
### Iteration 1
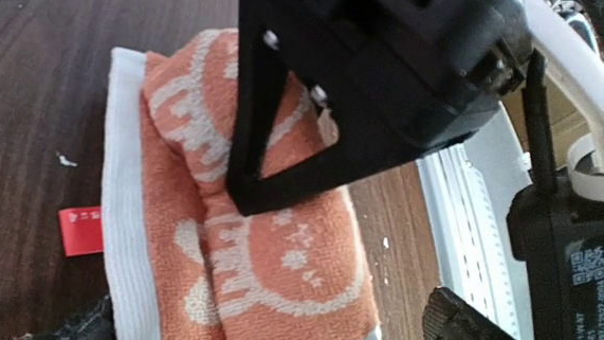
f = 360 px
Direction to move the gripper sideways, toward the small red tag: left.
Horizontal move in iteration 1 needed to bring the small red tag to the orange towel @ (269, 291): right.

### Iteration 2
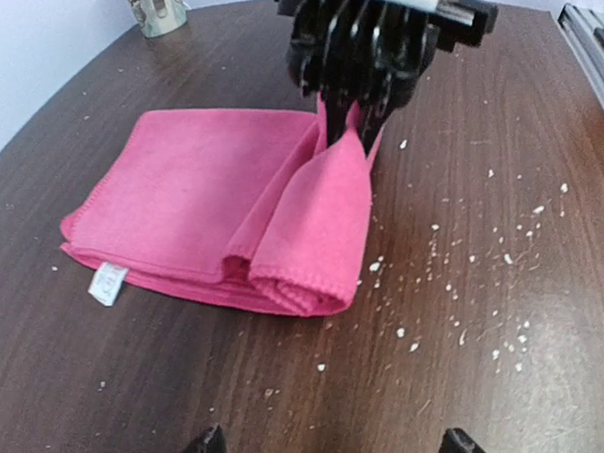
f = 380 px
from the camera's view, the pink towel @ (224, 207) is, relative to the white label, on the right.
